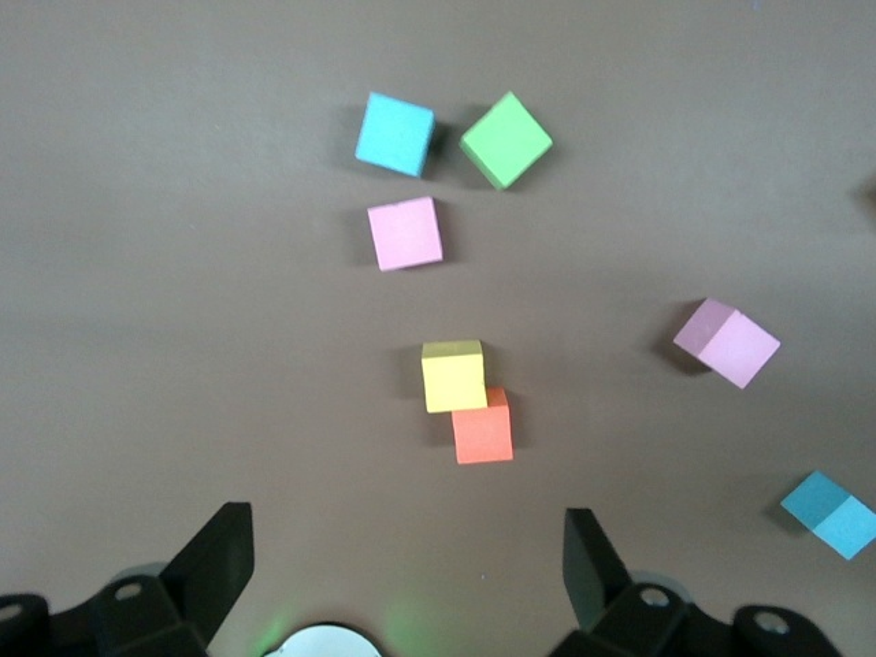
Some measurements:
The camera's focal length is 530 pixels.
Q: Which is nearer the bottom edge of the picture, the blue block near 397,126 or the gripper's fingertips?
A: The gripper's fingertips are closer to the bottom edge than the blue block near 397,126.
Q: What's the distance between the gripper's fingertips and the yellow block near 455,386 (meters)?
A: Distance is 0.384 m.
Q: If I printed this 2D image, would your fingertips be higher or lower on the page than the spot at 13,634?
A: The fingertips are higher in the 2D image.
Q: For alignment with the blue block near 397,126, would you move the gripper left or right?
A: Should be left.
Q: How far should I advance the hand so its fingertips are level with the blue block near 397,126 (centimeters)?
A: Around 34.2 cm forward.
